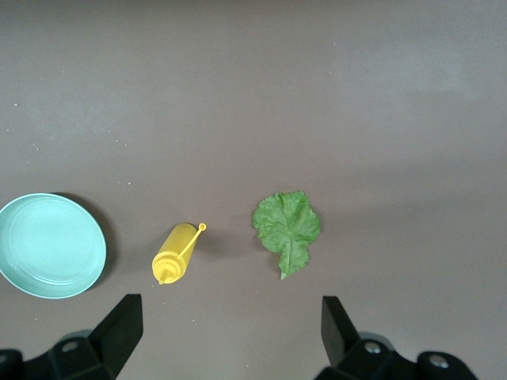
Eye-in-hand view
<question>In the camera's view, which way would the crinkled green lettuce leaf need to slide to line up with the yellow squeeze bottle @ column 169, row 264: left or right?</question>
<answer>left</answer>
<question>After a 180-degree roll of the camera about its lens axis, is the crinkled green lettuce leaf pictured to the left or right of the yellow squeeze bottle @ column 169, row 264?</question>
<answer>left</answer>
